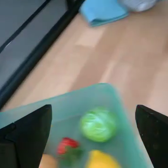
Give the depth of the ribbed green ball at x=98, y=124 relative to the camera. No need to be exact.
207 mm
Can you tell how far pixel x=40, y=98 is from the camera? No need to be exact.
286 mm
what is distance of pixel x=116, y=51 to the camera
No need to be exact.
336 mm
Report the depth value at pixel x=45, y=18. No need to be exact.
1961 mm
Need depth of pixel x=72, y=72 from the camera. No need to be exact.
314 mm
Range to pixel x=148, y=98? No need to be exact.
265 mm
